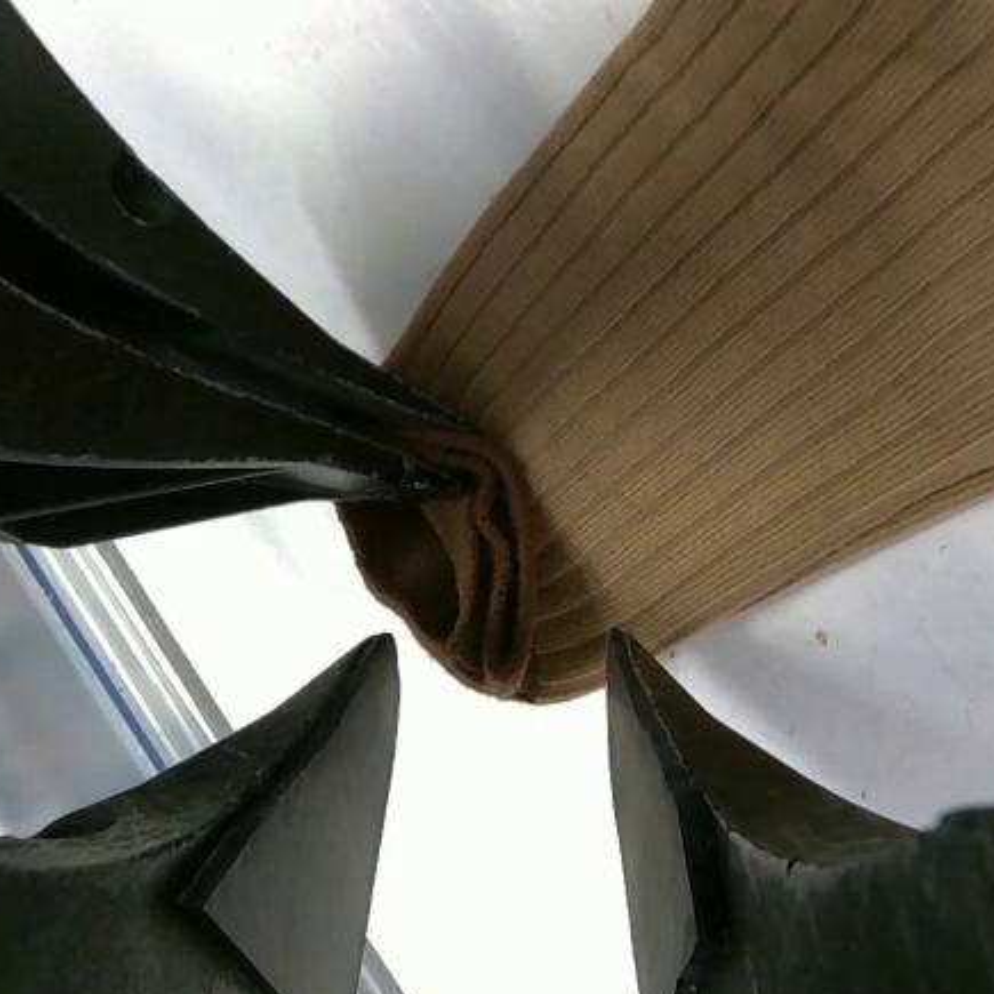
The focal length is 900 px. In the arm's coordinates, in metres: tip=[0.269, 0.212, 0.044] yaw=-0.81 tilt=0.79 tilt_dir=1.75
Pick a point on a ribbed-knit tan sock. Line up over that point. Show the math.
Ribbed-knit tan sock: at (844, 268)
Spot straight below the gripper: (583, 602)
Offset right in the picture ~ 0.036 m
Offset up in the picture ~ 0.062 m
Picture right, in the arm's axes = (cos(yaw), sin(yaw)) = (cos(-0.81), sin(-0.81)) = (0.689, -0.724)
Picture up, in the arm's axes = (-sin(yaw), cos(yaw)) = (0.724, 0.689)
Move = offset right * picture right + offset up * picture up = 0.036 * (0.689, -0.724) + 0.062 * (0.724, 0.689) = (0.070, 0.017) m
New position = tip + move = (0.269, 0.212) + (0.070, 0.017) = (0.339, 0.229) m
Length of the move = sqrt(0.070**2 + 0.017**2) = 0.072 m
Already lined up (within 0.02 m)? 0.072 >= 0.02, so no
